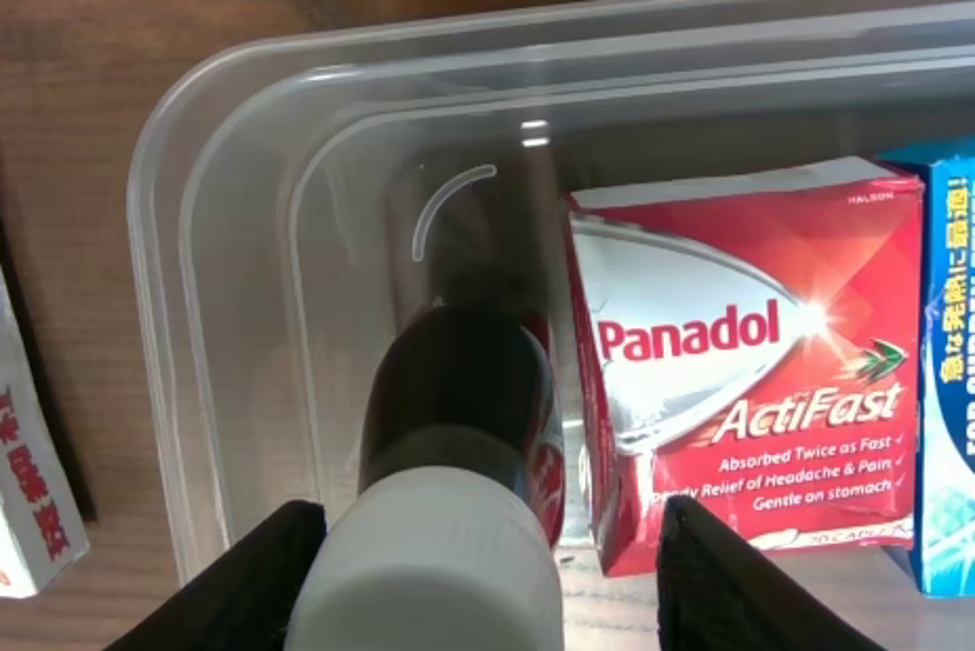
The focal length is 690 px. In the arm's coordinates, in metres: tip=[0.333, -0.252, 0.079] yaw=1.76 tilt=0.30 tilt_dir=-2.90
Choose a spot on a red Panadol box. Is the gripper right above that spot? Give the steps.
Red Panadol box: pixel (748, 270)
Spot straight below the gripper: (468, 534)
Gap right in the picture ≈ 0.054 m
Gap up in the picture ≈ 0.031 m
Picture right, in the arm's axes = (cos(yaw), sin(yaw)) = (cos(1.76), sin(1.76)) = (-0.188, 0.982)
Picture up, in the arm's axes = (-sin(yaw), cos(yaw)) = (-0.982, -0.188)
Move = gap right × picture right + gap up × picture up = 0.054 × (-0.188, 0.982) + 0.031 × (-0.982, -0.188) = (-0.041, 0.047) m
New position = tip + move = (0.333, -0.252) + (-0.041, 0.047) = (0.292, -0.205) m
Length of the move = √((-0.041)² + 0.047²) = 0.062 m
Lined up (within 0.02 m)? 0.062 ≥ 0.02, so no
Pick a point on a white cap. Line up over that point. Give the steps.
White cap: pixel (430, 593)
Spot straight below the gripper: (468, 534)
Gap right in the picture ≈ -0.004 m
Gap up in the picture ≈ 0.007 m (measured in the arm's xy plane; from this camera angle, the point appears below the landing spot)
Picture right, in the arm's axes = (cos(yaw), sin(yaw)) = (cos(1.76), sin(1.76)) = (-0.188, 0.982)
Picture up, in the arm's axes = (-sin(yaw), cos(yaw)) = (-0.982, -0.188)
Move = gap right × picture right + gap up × picture up = -0.004 × (-0.188, 0.982) + 0.007 × (-0.982, -0.188) = (-0.006, -0.005) m
New position = tip + move = (0.333, -0.252) + (-0.006, -0.005) = (0.327, -0.257) m
Length of the move = √((-0.006)² + (-0.005)²) = 0.008 m
Lined up before moving (within 0.02 m)? 0.008 < 0.02, so yes
